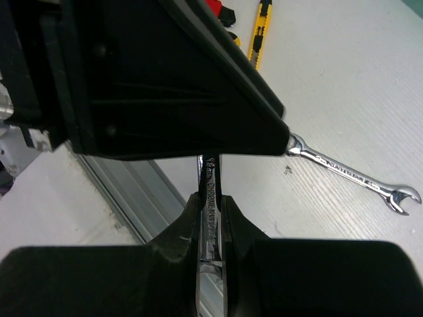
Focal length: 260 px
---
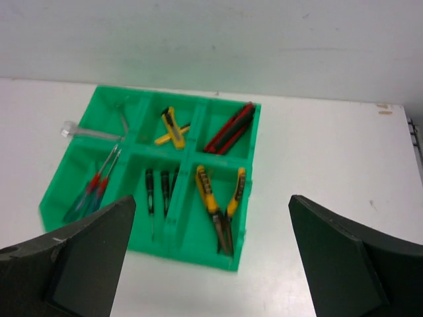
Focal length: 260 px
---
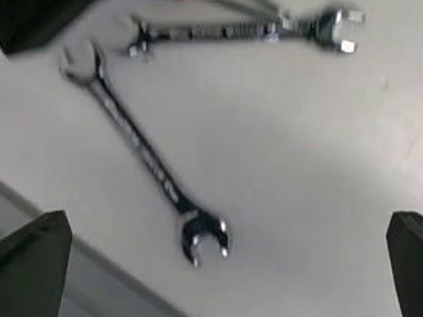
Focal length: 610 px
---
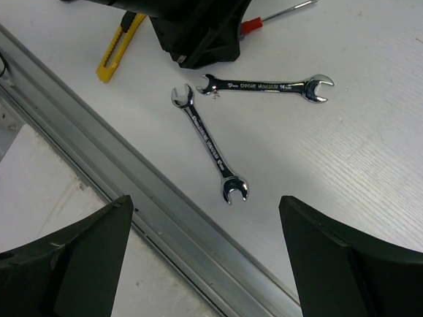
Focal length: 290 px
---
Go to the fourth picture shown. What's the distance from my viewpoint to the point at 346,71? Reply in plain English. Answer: That's 29.1 centimeters.
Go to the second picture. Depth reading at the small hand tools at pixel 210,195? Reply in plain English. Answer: Close to 46.4 centimeters.
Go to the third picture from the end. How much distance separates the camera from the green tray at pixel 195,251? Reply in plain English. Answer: About 44.1 centimeters from the camera.
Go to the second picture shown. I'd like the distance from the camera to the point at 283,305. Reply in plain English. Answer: Roughly 43.5 centimeters from the viewpoint.
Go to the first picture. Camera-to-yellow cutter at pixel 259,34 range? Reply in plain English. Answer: Looks like 28.8 centimeters.
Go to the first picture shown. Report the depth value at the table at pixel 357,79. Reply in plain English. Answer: 27.1 centimeters or so.
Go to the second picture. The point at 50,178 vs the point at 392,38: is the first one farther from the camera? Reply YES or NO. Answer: YES.
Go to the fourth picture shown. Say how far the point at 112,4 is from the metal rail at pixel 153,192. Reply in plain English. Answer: I get 22.5 centimeters.
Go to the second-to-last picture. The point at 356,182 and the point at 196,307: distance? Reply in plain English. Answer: I get 11.5 centimeters.
